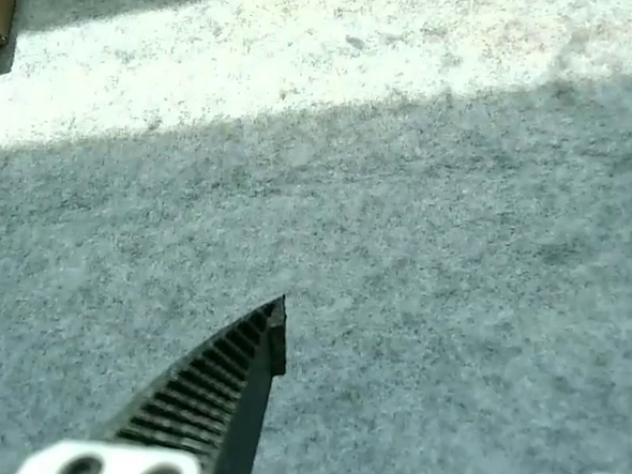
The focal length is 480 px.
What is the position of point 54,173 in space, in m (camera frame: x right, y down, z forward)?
(-0.117, -0.028, 0.216)

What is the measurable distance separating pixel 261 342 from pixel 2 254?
6.01 inches

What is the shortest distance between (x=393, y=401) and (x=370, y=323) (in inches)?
1.06

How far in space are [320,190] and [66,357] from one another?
11.6cm

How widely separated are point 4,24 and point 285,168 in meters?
0.18

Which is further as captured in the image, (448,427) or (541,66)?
(541,66)

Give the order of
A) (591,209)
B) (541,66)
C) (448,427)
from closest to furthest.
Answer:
1. (448,427)
2. (591,209)
3. (541,66)

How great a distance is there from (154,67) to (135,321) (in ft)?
0.40

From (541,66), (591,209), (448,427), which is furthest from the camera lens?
(541,66)

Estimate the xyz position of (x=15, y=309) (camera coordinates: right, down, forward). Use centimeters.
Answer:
(-12.0, 2.9, 19.3)

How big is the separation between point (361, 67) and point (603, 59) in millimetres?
97

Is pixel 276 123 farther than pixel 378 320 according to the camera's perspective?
Yes

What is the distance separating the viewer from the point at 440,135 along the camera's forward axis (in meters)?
0.20

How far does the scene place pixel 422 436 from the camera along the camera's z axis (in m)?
0.15

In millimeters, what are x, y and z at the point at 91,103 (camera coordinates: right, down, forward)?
(-106, -63, 229)

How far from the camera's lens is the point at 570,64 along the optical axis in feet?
0.65

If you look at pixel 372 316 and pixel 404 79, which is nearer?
pixel 372 316

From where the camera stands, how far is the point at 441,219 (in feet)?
0.59

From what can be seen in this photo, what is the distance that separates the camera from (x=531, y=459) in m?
0.15

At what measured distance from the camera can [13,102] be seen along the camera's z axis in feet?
0.78

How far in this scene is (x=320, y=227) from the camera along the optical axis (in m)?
0.19

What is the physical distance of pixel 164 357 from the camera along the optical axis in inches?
6.94

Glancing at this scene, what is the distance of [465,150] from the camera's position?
7.51 inches
